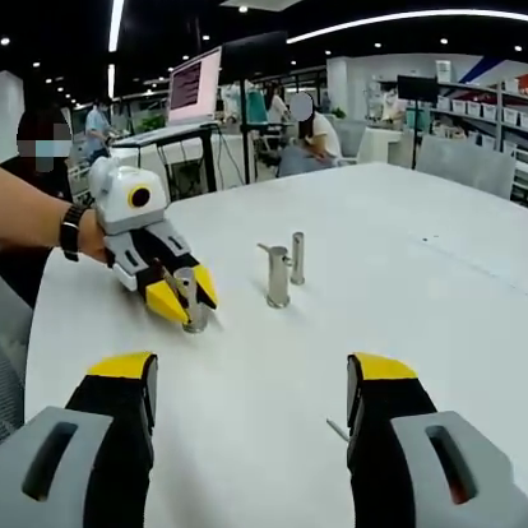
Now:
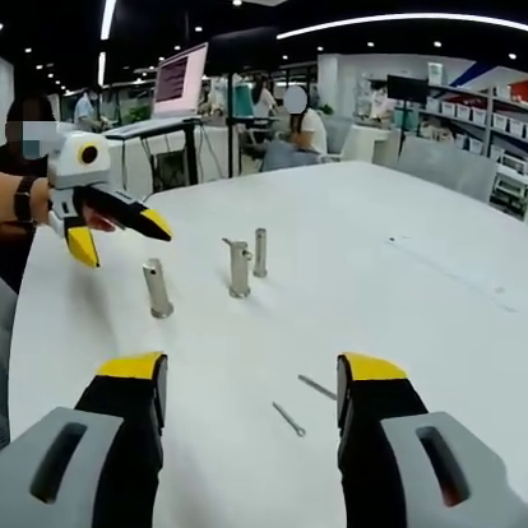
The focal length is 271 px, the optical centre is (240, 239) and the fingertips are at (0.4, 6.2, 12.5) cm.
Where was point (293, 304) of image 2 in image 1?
[334, 310]
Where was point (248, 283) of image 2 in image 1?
[287, 292]
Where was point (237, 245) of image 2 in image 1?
[276, 251]
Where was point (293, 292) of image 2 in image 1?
[329, 297]
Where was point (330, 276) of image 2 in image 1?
[367, 279]
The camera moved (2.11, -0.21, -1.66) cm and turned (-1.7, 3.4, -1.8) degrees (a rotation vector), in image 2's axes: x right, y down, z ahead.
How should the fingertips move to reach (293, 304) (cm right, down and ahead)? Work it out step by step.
Match in image 1: (334, 310)
Lens distortion: too large to triangulate
Estimated depth ≈ 29.9 cm
Right of the camera ≈ 6.1 cm
Down from the camera ≈ 7.4 cm
From the fingertips = (right, down, depth) - fingertips = (6.1, 7.4, 29.9) - (0.4, 6.2, 12.5) = (5.7, 1.2, 17.4) cm
Between the fingers? no
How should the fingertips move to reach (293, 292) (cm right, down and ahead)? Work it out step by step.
Match in image 1: (329, 297)
Lens distortion: too large to triangulate
Estimated depth ≈ 31.6 cm
Right of the camera ≈ 6.4 cm
Down from the camera ≈ 6.3 cm
From the fingertips = (right, down, depth) - fingertips = (6.4, 6.3, 31.6) - (0.4, 6.2, 12.5) = (6.0, 0.1, 19.1) cm
Between the fingers? no
